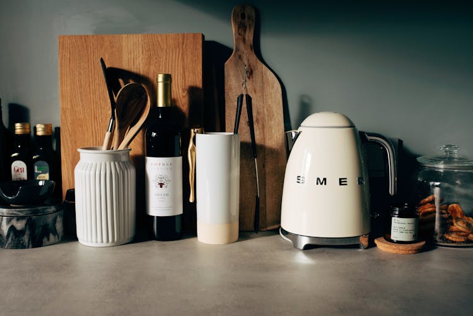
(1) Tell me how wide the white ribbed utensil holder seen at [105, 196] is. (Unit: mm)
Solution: around 103mm
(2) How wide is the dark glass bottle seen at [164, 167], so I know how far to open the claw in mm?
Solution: around 67mm
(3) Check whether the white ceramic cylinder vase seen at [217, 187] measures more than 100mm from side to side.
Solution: no
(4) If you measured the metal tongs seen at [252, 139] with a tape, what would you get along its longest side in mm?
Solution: around 320mm
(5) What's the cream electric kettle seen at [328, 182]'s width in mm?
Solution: around 233mm
